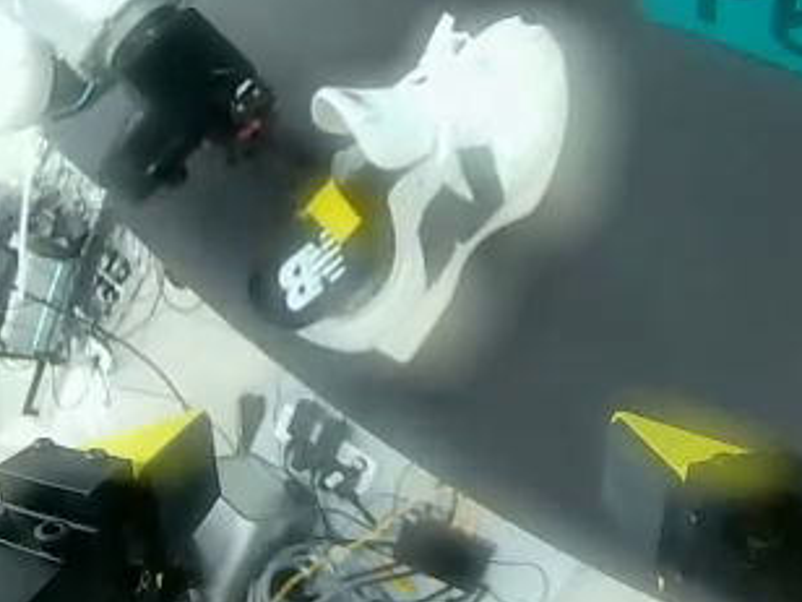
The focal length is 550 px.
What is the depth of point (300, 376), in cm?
47.4
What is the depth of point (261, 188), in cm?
54.1
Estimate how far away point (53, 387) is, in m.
1.904
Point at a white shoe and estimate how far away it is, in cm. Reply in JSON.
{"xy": [462, 139], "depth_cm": 36.7}
